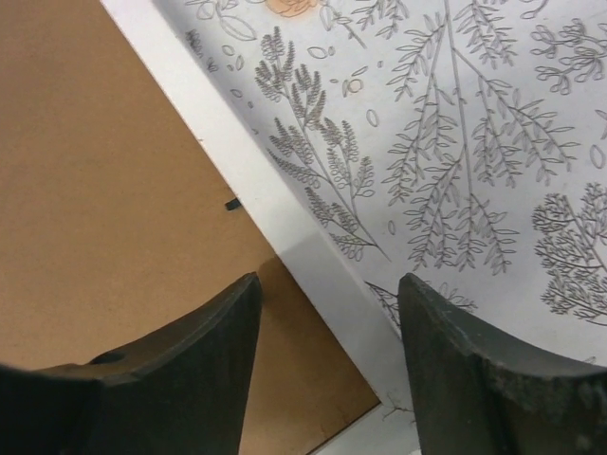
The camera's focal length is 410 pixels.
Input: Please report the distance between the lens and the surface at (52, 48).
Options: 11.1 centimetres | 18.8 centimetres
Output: 18.8 centimetres
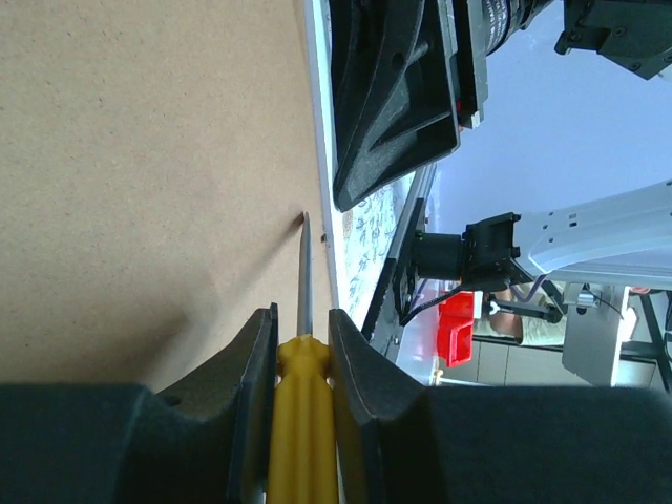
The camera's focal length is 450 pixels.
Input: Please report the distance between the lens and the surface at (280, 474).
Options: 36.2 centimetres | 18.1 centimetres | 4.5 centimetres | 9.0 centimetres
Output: 9.0 centimetres
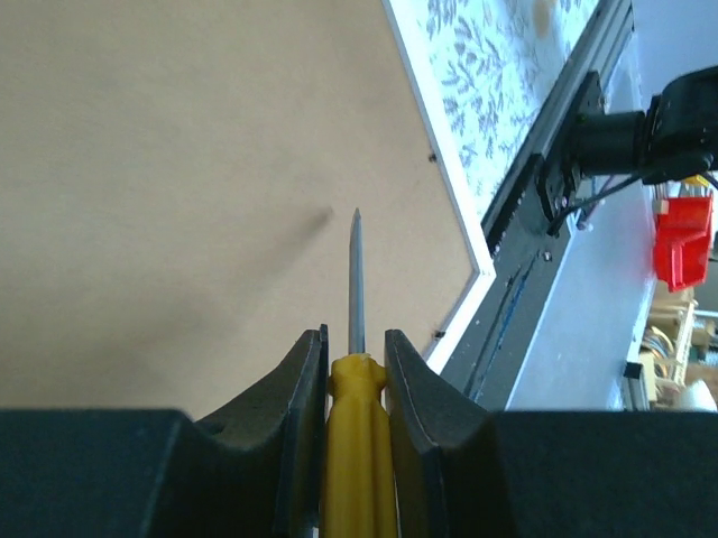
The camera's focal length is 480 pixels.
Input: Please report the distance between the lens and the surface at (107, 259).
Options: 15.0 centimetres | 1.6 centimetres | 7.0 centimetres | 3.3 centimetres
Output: 15.0 centimetres
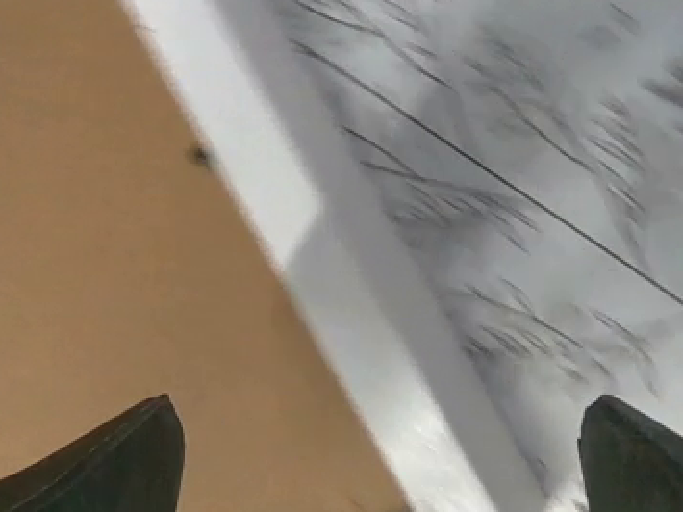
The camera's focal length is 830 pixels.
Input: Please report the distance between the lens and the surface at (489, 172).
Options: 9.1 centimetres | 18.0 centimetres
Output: 18.0 centimetres
